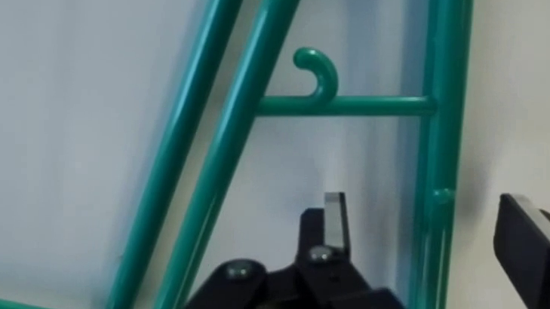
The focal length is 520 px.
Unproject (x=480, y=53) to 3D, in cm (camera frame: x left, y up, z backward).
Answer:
(-6.3, 3.1, -15.3)

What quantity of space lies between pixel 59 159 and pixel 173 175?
0.039 meters

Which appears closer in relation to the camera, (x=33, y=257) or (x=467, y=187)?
(x=467, y=187)

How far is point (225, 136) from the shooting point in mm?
153

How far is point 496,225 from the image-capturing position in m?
0.158

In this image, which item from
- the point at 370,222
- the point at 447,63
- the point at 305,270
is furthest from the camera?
the point at 370,222

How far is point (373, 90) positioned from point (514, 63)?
44 millimetres

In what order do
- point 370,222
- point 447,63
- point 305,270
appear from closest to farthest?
point 305,270
point 447,63
point 370,222

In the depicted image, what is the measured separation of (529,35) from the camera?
0.151 metres

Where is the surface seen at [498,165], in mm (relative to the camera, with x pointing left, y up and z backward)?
(-73, -4, -163)

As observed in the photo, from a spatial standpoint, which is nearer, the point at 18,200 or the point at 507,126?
the point at 507,126

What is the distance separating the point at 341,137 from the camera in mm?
164

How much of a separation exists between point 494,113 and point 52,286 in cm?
16.2

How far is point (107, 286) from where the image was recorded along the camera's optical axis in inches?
7.34

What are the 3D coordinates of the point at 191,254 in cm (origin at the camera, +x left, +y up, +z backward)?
(2.6, -3.2, -16.5)

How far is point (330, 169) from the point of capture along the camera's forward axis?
167 millimetres

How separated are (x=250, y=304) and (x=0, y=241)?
0.118 meters

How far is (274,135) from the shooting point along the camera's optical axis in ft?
0.545

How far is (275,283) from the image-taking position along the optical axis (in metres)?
0.119

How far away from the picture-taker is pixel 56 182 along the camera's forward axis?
0.177 m

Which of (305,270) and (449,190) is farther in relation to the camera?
(449,190)
